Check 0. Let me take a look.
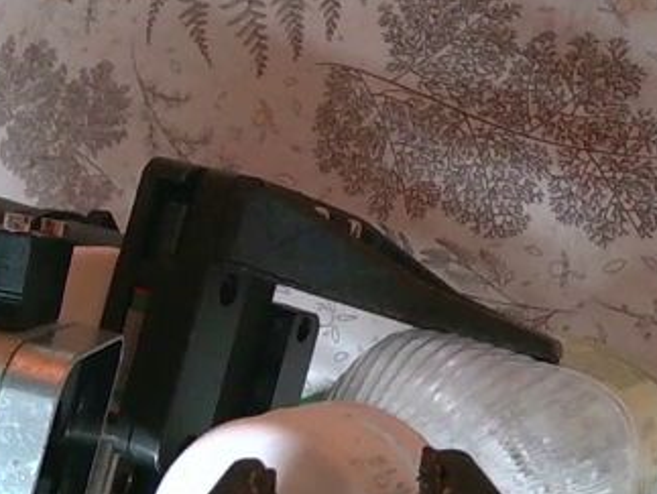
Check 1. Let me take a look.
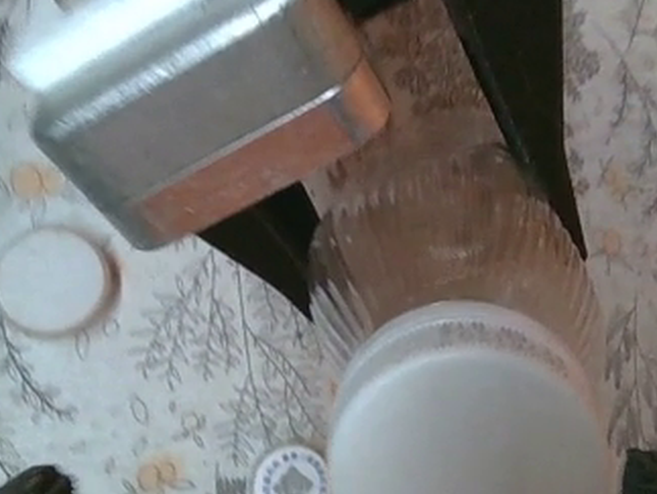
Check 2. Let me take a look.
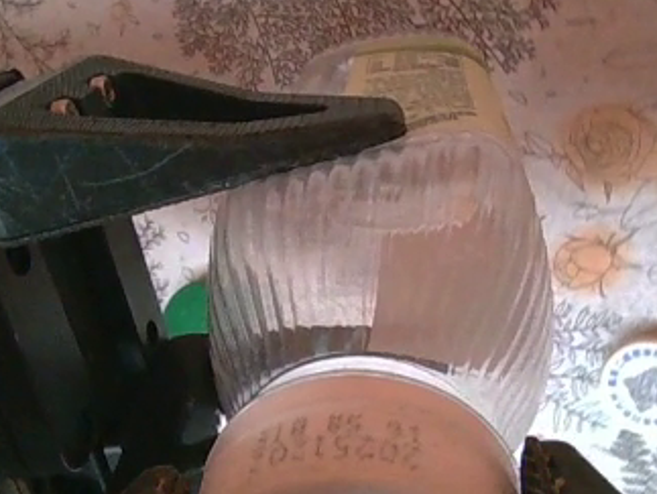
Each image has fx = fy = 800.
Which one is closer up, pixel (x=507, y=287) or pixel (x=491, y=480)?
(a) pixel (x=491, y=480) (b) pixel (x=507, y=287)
(a)

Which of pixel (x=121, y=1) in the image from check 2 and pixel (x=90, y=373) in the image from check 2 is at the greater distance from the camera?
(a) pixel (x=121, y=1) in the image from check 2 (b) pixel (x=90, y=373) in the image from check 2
(a)

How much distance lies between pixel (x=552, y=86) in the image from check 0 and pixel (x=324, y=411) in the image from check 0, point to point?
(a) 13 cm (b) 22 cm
(b)

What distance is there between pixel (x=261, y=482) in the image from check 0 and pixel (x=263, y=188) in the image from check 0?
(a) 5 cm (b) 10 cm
(b)

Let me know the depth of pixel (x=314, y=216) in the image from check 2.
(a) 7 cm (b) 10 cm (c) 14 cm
(c)

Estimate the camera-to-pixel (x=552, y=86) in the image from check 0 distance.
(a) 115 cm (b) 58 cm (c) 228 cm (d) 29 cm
(d)

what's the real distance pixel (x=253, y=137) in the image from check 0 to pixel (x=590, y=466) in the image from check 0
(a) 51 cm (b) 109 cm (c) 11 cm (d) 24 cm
(d)

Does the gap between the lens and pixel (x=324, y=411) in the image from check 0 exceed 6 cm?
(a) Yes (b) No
(a)

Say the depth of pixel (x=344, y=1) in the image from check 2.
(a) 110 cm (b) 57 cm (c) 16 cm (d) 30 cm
(d)

